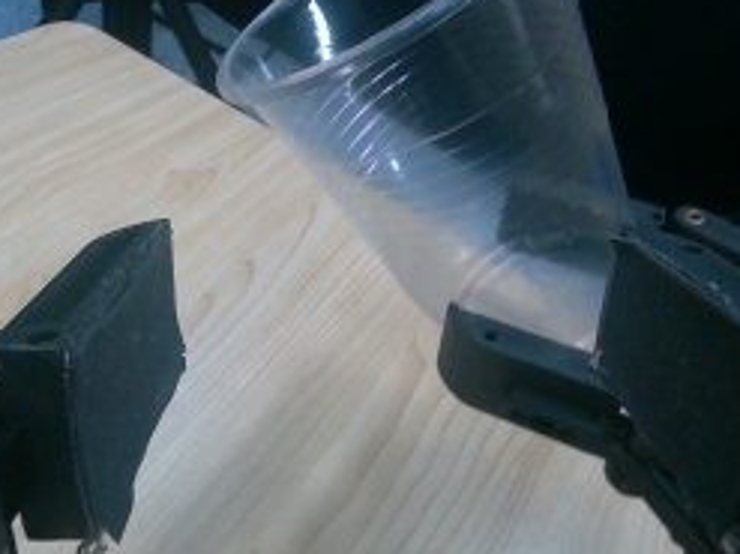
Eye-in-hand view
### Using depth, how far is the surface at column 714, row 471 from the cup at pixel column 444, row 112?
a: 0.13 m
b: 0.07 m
b: 0.07 m

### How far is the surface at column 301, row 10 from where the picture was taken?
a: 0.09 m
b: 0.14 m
b: 0.14 m

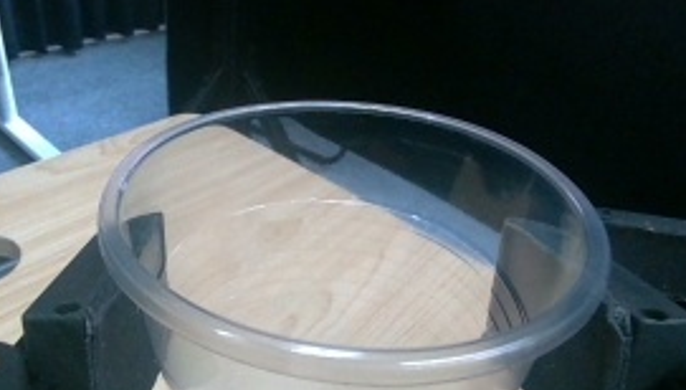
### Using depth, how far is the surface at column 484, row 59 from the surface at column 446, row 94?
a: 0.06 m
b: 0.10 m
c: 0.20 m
b: 0.10 m

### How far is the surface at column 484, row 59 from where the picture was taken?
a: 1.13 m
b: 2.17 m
a: 1.13 m

